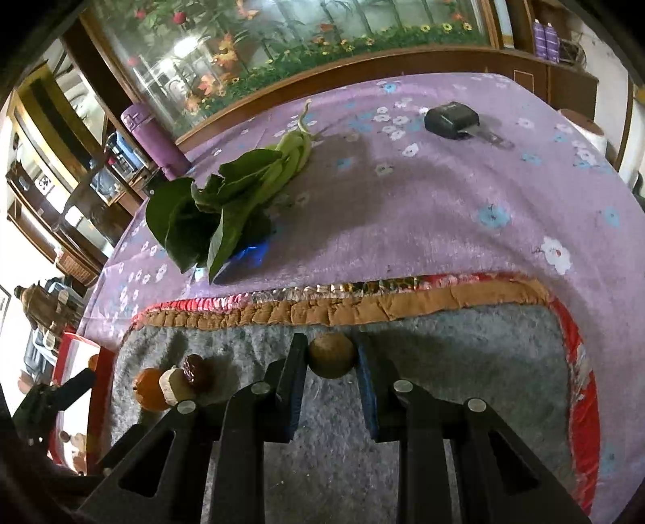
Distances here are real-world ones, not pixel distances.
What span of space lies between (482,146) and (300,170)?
7.50 inches

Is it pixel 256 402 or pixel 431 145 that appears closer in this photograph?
pixel 256 402

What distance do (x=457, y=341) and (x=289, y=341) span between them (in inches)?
3.51

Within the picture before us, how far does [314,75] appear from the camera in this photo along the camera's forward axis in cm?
81.1

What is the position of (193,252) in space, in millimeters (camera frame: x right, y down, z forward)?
(-123, -23, 199)

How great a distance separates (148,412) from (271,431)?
16.2 cm

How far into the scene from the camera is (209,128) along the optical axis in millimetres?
1009

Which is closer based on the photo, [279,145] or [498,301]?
[498,301]

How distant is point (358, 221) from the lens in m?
0.177

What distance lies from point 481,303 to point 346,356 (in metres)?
0.067

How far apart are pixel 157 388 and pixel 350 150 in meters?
0.278

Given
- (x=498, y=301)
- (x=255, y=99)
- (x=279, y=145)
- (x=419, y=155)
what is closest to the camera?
(x=498, y=301)

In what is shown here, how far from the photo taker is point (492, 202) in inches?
5.70

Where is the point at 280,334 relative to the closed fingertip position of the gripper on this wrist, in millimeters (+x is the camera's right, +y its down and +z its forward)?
(-29, -4, 10)

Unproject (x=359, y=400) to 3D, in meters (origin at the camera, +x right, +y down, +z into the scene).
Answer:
(0.015, 0.059, 0.109)

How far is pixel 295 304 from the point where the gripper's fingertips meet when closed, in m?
0.032

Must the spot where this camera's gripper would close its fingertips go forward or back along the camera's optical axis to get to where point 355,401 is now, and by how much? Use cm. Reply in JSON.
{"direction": "back", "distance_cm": 2.0}

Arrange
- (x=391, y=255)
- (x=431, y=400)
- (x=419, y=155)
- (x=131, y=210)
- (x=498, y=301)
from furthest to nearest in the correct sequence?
(x=131, y=210) > (x=419, y=155) > (x=391, y=255) > (x=498, y=301) > (x=431, y=400)

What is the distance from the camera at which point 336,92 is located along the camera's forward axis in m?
0.378

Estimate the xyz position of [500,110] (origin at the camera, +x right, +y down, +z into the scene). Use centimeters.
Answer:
(21.6, -21.0, 20.1)

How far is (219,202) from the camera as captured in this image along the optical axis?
6.26 inches

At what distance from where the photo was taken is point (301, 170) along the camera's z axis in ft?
0.819

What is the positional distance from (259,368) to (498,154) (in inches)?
10.15

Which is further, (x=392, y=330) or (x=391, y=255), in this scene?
(x=391, y=255)

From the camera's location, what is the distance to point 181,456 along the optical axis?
4.4 cm

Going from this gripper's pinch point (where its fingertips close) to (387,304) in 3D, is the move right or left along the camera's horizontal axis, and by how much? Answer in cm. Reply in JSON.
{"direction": "right", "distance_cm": 2.8}

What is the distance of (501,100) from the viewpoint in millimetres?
211
